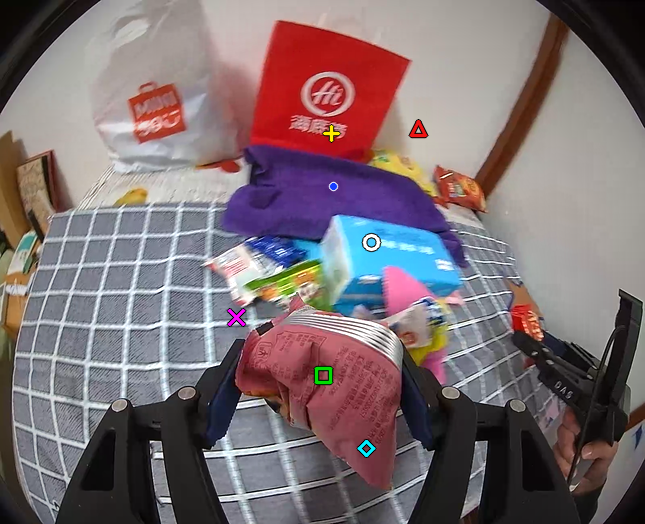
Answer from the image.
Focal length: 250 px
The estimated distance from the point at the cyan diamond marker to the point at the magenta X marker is 18 centimeters.
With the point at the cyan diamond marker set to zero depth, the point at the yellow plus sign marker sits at 31 centimeters.
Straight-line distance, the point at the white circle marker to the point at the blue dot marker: 21 centimeters.
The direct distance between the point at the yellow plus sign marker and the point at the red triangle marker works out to 28 centimeters.
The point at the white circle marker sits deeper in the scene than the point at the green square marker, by 16 centimeters.
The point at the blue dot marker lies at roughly 41 centimeters from the camera.
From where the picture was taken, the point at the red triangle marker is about 50 centimeters away.
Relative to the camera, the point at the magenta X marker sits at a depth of 22 centimeters.
